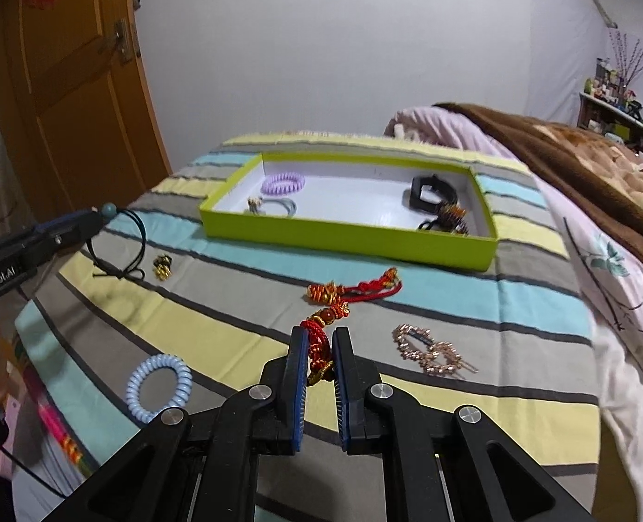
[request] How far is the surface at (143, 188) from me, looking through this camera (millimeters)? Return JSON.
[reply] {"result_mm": 1021}
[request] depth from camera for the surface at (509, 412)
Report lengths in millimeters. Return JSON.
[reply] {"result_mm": 130}
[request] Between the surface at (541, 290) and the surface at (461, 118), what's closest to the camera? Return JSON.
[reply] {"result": "surface at (541, 290)"}
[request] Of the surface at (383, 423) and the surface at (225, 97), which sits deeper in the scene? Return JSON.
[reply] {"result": "surface at (225, 97)"}
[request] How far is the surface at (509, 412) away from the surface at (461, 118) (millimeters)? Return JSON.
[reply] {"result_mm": 668}
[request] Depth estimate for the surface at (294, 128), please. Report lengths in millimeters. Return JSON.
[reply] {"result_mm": 1292}
